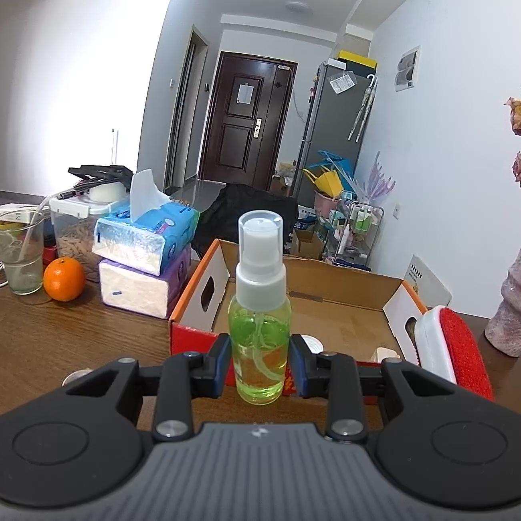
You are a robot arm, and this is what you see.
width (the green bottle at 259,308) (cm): 2.7
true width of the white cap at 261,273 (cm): 1.7
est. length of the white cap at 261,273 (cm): 4.1
